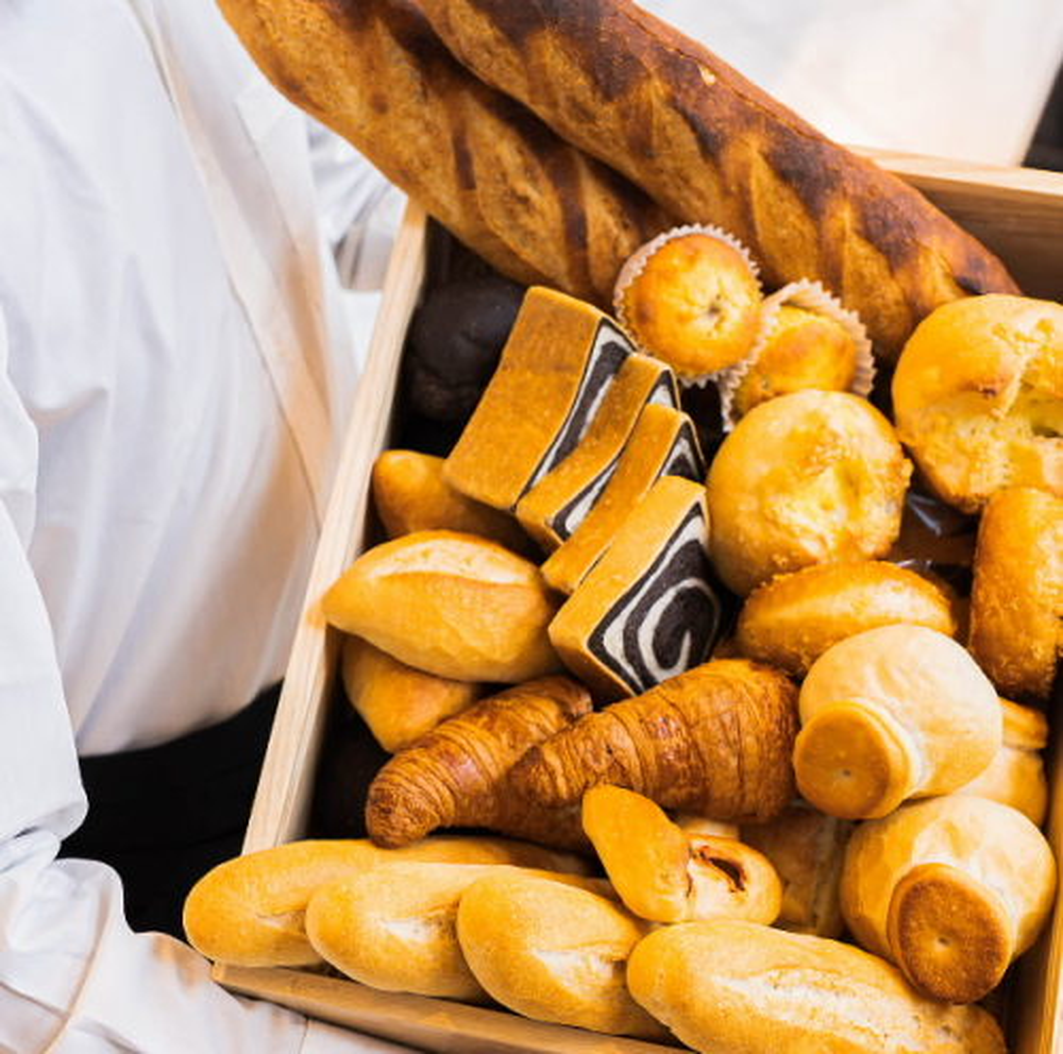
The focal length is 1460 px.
how far away is the muffin in paper cup seen at (692, 300) from the camera in this shot
Use millimeters.
687 mm

Estimate the camera's range to the crusty bread roll seen at (292, 876). Use millimeters.
590 mm

The croissant seen at (681, 746) is how far from the camera in millimeters?
598 mm

Report the depth value at the round bread bun seen at (834, 610). Use millimeters.
613 mm

quick q: the spot at pixel (473, 372) under 300 mm from the cam? Return a boolean.
false

What distance is the spot at pixel (560, 449) from the camera at in millimeters?
679 mm

Need depth of the spot at pixel (513, 485) from the camera. Use millimeters.
668 mm

How far back from the lens is the spot at pixel (840, 355) in millimeters?
699 mm

